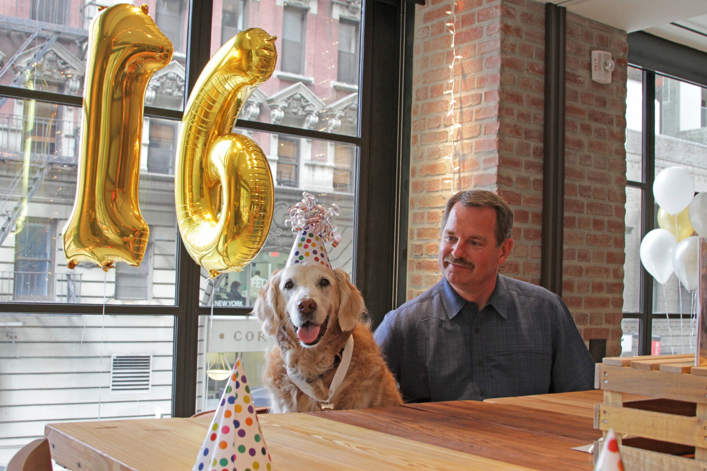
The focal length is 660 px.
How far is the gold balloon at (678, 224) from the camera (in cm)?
394.7
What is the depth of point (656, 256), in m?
3.807
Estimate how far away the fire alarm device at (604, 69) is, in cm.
354.1
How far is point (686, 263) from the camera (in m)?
3.453
